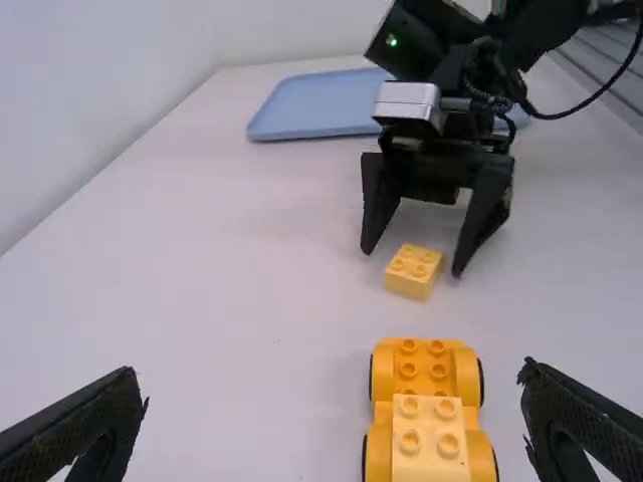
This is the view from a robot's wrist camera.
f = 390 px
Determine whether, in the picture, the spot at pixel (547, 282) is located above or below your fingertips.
above

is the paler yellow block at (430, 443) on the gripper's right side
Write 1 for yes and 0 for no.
1

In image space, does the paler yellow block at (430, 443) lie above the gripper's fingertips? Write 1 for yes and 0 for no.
0

